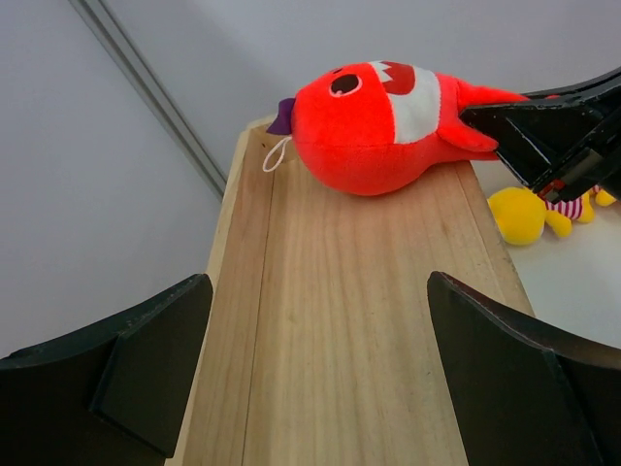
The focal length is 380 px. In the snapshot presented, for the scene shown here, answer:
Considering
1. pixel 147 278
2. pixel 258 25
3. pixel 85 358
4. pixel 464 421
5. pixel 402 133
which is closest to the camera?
pixel 85 358

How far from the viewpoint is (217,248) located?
28.5cm

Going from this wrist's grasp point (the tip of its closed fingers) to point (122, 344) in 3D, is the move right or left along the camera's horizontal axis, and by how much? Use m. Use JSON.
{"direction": "left", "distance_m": 0.045}

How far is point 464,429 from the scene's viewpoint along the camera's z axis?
0.11 m

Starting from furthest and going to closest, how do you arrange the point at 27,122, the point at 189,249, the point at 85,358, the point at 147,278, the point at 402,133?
1. the point at 189,249
2. the point at 147,278
3. the point at 27,122
4. the point at 402,133
5. the point at 85,358

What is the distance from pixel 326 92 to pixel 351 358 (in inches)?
7.16

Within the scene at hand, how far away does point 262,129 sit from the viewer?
385mm

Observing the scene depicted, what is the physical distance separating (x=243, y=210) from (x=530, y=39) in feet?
1.76

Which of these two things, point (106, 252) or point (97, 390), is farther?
point (106, 252)

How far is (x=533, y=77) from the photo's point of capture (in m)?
0.61

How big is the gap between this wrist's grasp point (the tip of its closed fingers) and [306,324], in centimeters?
13.3

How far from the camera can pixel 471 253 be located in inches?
10.43

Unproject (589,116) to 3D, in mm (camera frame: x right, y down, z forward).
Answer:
(178, -77, 244)

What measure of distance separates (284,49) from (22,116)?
1.144 feet

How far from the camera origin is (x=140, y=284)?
19.04 inches

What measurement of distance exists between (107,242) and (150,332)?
0.41m

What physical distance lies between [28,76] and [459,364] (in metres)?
0.50

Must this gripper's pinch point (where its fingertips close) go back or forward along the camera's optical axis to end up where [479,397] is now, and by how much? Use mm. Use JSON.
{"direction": "back", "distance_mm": 48}

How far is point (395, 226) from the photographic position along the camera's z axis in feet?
1.00

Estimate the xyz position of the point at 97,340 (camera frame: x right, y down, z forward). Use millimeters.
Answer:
(-48, 24, 83)

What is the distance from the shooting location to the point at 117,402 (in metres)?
0.08

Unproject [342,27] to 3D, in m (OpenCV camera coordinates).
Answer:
(0.039, -0.299, 0.547)

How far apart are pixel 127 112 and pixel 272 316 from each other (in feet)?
1.40

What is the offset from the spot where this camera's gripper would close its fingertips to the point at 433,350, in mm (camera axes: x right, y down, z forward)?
(71, 52, 81)

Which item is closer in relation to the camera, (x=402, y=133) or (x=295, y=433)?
(x=295, y=433)

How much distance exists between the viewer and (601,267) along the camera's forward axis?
645mm

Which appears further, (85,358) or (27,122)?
(27,122)
